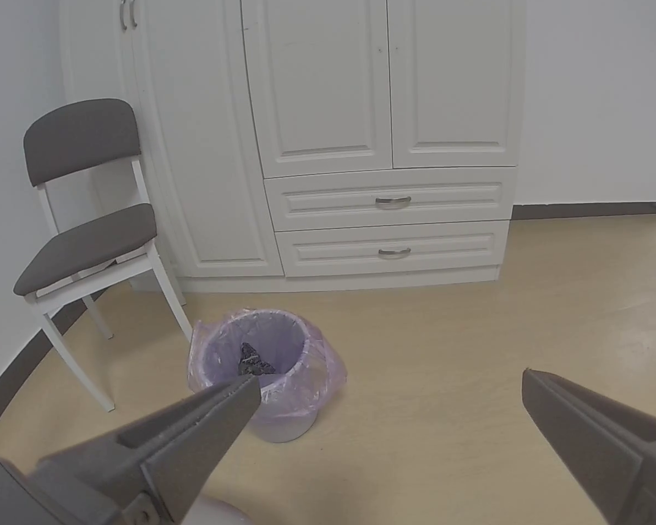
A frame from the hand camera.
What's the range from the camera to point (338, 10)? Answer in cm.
58.3
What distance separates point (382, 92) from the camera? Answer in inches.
27.0
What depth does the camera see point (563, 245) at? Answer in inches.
42.3
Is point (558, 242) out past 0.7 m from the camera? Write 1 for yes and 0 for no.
1
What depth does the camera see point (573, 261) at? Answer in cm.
95.8
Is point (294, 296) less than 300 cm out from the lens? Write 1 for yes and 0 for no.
1
